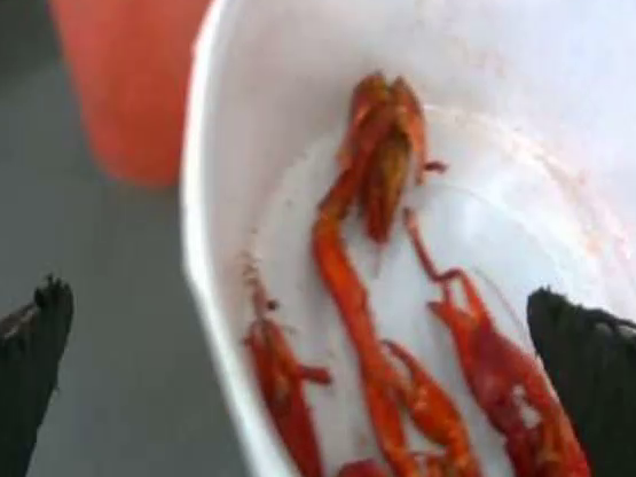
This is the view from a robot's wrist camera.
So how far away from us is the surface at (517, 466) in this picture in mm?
The surface at (517, 466) sits about 209 mm away.
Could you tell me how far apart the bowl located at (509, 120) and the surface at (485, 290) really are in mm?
My estimate is 68 mm.
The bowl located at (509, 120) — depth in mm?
Somewhere near 285 mm.
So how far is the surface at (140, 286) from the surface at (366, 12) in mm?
Estimated: 128 mm.
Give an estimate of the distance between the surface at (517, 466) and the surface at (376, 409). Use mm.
Just about 53 mm.
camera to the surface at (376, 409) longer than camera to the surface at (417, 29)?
no
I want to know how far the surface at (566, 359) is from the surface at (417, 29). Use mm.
Roughly 173 mm.
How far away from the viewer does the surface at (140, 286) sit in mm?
Roughly 226 mm from the viewpoint.
